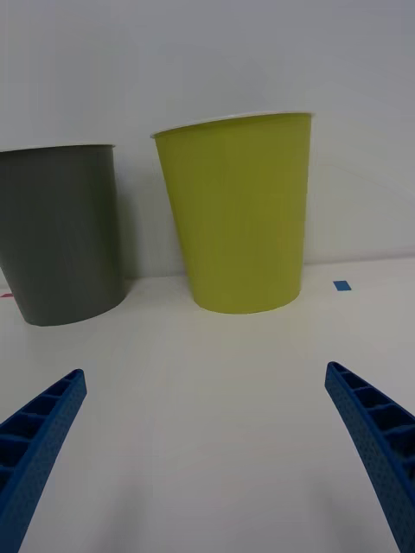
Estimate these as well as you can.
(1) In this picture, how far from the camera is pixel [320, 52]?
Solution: 18.8 inches
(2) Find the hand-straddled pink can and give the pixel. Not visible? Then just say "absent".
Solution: absent
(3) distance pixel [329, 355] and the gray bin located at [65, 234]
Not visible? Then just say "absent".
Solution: 13.5 inches
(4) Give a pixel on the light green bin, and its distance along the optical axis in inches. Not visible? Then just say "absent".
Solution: [243, 217], 15.3 inches
